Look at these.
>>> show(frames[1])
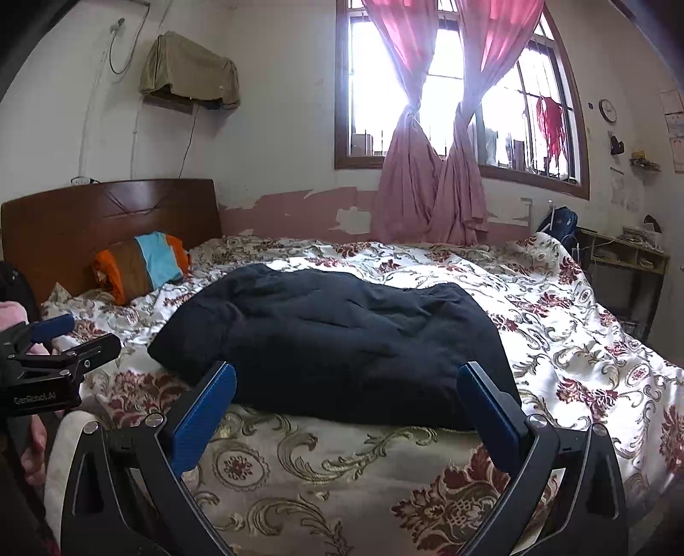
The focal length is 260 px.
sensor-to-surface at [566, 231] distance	101.0 cm.
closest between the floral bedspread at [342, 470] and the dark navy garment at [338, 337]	The floral bedspread.
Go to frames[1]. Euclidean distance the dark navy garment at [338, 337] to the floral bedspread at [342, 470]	16.0 cm.
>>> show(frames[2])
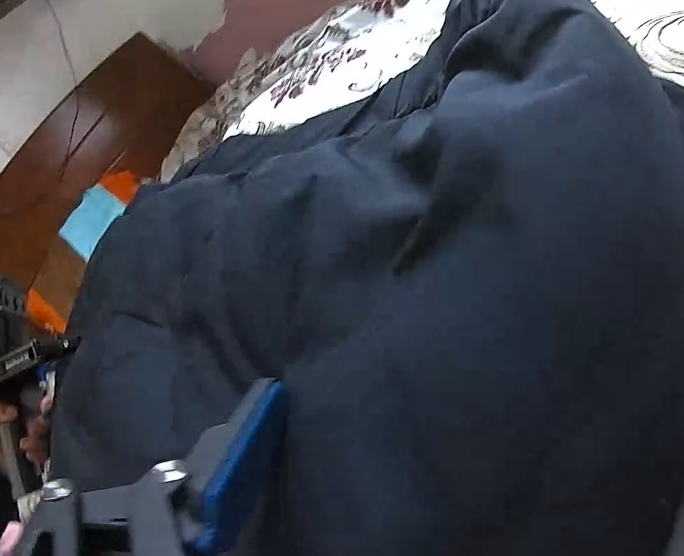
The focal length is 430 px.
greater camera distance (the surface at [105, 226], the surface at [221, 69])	The surface at [221, 69].
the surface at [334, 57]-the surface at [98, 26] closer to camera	The surface at [334, 57].
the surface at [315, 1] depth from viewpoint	110.7 cm.
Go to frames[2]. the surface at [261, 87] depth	100.9 cm.
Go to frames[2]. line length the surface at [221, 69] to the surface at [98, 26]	55.0 cm.
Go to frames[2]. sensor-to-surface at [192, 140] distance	127.6 cm.
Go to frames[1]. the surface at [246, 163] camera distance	155.4 cm.
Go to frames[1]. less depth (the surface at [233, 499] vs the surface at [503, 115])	The surface at [233, 499].
